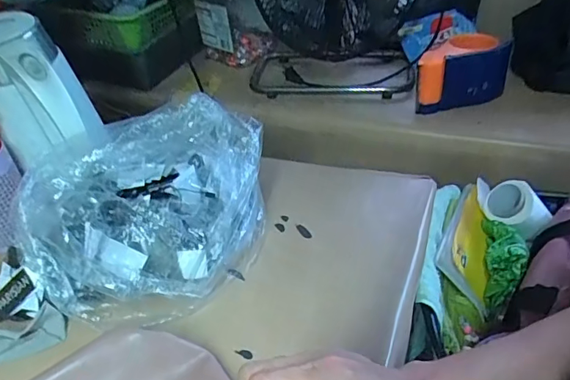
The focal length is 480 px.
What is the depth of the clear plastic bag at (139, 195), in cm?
51.9
